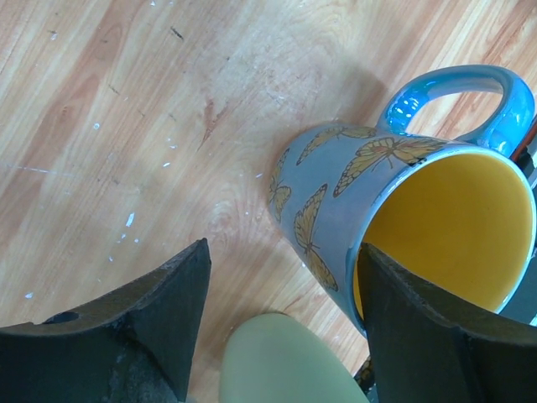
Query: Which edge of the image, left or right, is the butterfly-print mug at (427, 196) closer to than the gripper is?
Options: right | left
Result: right
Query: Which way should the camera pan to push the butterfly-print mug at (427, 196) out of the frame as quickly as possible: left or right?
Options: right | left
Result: left
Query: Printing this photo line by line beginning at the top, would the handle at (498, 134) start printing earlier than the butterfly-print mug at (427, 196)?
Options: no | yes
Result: yes
